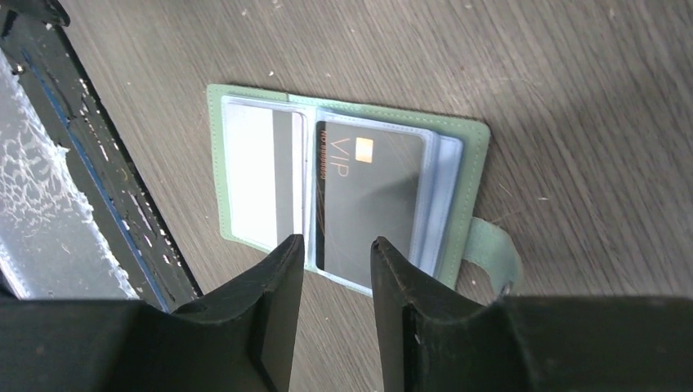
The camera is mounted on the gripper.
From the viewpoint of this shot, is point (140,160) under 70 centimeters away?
yep
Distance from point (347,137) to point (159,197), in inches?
7.7 inches
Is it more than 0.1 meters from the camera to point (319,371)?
yep
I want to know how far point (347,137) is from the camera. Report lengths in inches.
6.5 inches
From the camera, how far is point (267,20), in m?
0.181 meters
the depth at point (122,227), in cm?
33.4 centimeters
